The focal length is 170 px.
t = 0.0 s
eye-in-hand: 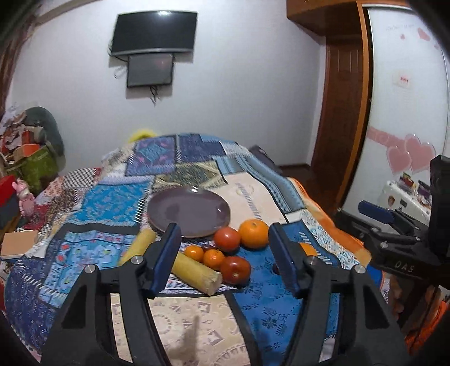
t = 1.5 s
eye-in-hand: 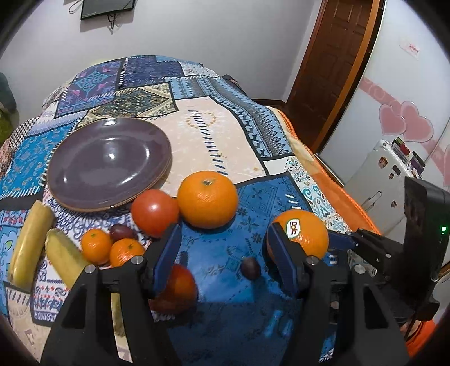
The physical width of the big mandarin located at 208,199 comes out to 6 centimeters.
